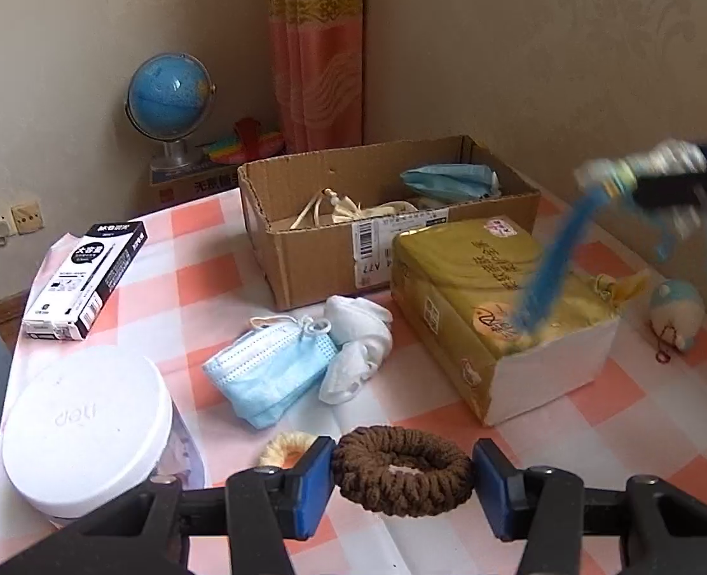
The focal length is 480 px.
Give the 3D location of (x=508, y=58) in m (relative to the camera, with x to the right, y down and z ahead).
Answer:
(0.184, -0.292, 0.524)

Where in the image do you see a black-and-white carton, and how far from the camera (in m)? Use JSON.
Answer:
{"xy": [84, 278], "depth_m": 0.376}

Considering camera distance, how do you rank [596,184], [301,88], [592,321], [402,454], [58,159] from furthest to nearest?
1. [58,159]
2. [301,88]
3. [592,321]
4. [596,184]
5. [402,454]

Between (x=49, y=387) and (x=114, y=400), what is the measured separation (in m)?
0.05

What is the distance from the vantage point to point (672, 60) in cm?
31.6

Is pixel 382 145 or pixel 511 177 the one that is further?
pixel 382 145

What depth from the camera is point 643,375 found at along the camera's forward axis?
0.28 meters

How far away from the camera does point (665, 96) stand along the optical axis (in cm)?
33.7

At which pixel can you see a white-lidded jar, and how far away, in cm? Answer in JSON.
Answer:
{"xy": [87, 424], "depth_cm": 19.2}

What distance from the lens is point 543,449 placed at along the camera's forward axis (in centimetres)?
24.7

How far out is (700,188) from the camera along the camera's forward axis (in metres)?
0.13

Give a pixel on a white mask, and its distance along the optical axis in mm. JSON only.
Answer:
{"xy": [357, 341], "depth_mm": 285}

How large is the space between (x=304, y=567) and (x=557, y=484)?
0.16 m

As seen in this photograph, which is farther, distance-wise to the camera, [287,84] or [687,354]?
[287,84]

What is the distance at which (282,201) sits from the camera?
17.29 inches

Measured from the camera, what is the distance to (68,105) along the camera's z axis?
3.324 feet

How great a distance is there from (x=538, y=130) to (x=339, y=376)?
412mm

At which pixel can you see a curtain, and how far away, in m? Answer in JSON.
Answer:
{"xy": [316, 30], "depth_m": 0.798}

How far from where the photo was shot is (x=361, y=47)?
0.88 metres

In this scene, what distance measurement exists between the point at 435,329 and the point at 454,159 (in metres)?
0.24

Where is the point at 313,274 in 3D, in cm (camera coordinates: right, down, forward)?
(-2.9, -0.9, 33.9)

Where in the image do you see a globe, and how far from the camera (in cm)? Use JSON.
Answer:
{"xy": [170, 100], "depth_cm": 95.9}

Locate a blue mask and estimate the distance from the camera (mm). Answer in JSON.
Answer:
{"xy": [449, 182], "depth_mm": 414}
